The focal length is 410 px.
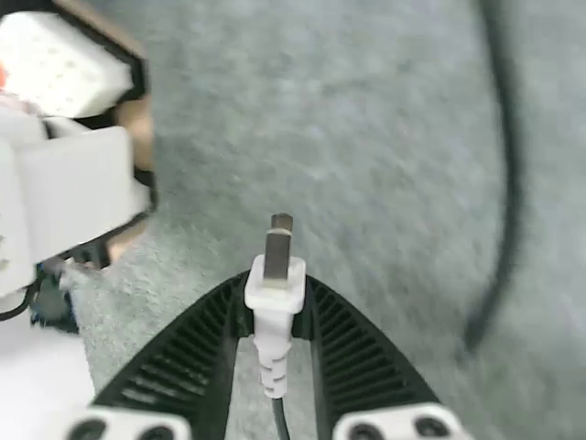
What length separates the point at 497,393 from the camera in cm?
16.3

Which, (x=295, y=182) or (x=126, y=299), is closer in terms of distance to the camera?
(x=295, y=182)

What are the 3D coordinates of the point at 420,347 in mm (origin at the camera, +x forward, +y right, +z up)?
(171, 50, -53)

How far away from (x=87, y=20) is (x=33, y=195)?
0.311ft

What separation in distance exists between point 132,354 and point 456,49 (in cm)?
24.2

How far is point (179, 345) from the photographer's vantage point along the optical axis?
0.097m

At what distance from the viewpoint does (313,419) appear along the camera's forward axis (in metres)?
0.210

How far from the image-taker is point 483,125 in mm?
135

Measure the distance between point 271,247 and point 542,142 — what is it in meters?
0.091

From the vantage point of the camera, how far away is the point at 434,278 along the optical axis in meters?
0.159

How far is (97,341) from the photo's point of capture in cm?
27.0

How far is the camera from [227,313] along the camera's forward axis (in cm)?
11.1

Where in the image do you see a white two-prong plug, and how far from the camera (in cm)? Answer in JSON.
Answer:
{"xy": [273, 286], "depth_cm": 11.6}

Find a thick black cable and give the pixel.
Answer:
(511,183)

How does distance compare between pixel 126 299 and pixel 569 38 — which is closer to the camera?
pixel 569 38

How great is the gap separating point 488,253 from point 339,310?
0.065 metres

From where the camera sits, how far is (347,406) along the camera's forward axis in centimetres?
8.3

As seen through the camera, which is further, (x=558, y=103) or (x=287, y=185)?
(x=287, y=185)

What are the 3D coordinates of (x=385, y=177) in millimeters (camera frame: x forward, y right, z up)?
(154, 31, 16)
